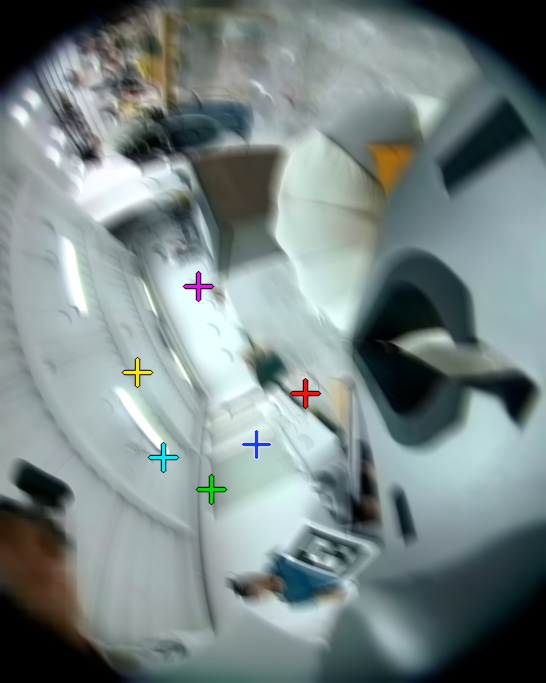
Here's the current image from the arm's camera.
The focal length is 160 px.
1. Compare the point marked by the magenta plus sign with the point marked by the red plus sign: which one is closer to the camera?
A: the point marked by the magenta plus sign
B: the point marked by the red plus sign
B
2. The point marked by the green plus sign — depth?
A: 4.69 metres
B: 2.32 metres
B
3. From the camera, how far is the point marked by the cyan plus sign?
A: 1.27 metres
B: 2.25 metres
B
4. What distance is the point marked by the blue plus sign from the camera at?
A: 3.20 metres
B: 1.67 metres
A
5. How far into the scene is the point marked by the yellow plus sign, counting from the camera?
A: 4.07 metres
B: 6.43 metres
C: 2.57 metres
C
